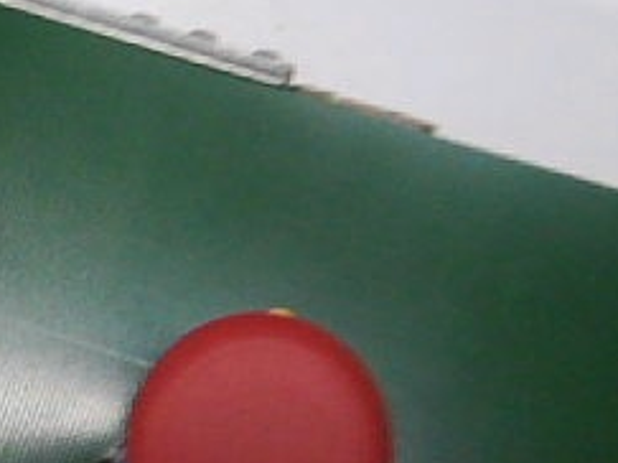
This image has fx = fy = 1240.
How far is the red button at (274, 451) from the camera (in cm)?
17.8
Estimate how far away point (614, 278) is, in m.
0.257
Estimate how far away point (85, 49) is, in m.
0.262
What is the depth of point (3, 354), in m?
0.247
